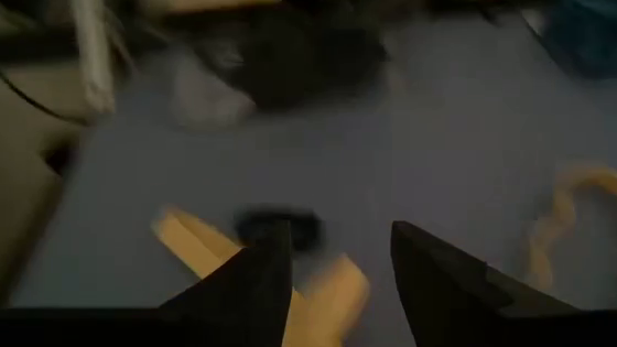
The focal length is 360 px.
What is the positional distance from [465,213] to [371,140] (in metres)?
0.09

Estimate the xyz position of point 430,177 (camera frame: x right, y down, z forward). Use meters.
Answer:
(0.088, 0.003, 0.258)

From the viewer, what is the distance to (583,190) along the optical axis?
0.24 m

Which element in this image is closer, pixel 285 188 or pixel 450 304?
pixel 450 304

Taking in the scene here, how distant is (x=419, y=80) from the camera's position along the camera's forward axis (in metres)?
0.34

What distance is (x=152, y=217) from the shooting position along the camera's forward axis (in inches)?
10.09

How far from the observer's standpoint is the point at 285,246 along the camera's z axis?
0.09 metres

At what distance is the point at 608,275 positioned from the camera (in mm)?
198

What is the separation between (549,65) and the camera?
0.34 metres

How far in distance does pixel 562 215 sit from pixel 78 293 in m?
0.31

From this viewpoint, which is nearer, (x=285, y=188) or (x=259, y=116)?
(x=285, y=188)

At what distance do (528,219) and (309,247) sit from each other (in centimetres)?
14.2

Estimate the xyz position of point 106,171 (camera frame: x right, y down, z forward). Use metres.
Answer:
(-0.166, -0.002, 0.293)

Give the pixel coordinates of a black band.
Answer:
[305, 230]

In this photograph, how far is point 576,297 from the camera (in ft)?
0.63

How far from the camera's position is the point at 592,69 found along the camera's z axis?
317 mm

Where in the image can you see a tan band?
(325, 303)

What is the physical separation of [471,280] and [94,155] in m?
0.32

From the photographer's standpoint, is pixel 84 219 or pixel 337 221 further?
pixel 84 219
